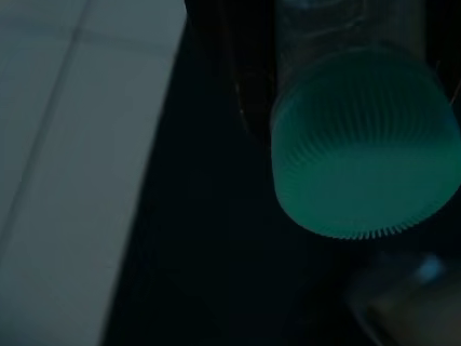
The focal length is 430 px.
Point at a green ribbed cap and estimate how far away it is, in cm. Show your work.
Position in the image: (368, 151)
Endpoints: (274, 174), (452, 115)
Span in pixels = √((452 - 274)² + (174 - 115)²) = 188 px
True span ≈ 3.0 cm
Distance = focal length · true span / span in pixels = 430 · 3.0 / 188 = 6.9 cm
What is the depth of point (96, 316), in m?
0.714
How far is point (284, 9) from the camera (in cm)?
7.2
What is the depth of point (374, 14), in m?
0.070
